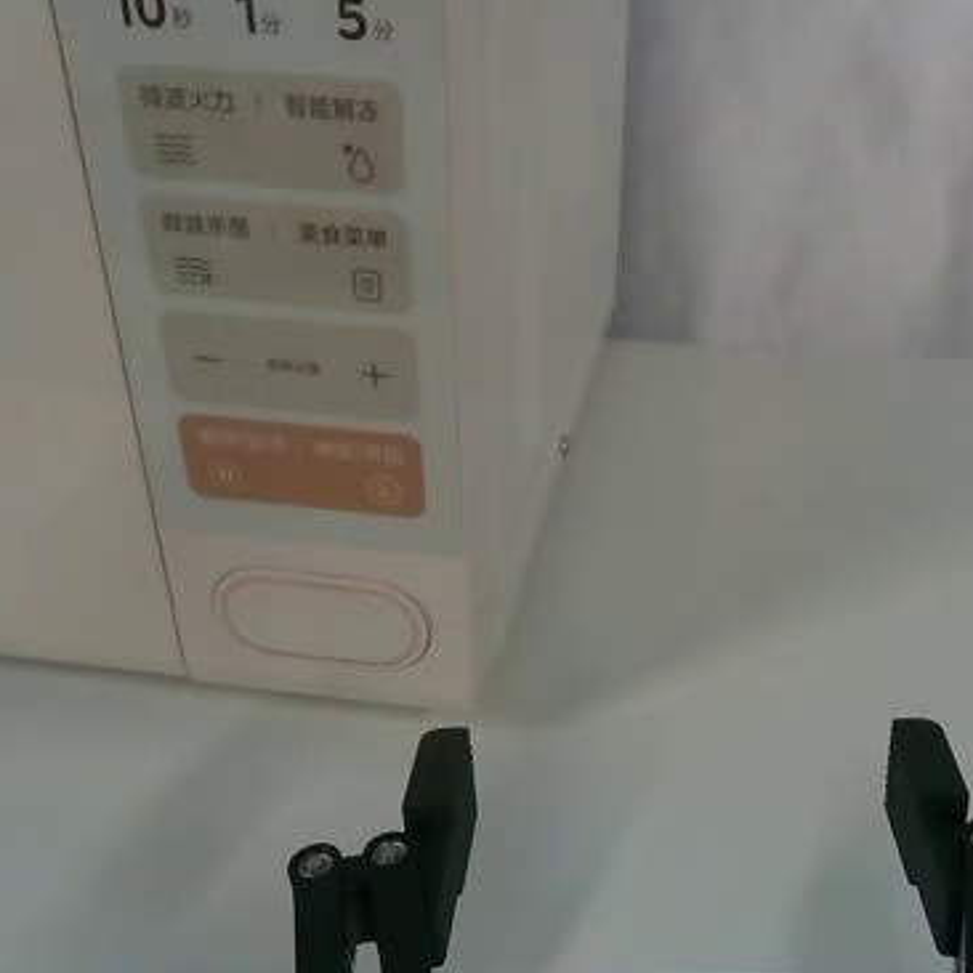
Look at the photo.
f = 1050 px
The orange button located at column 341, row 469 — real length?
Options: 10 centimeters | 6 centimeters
6 centimeters
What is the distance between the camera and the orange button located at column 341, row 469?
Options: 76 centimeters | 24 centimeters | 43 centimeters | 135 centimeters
24 centimeters
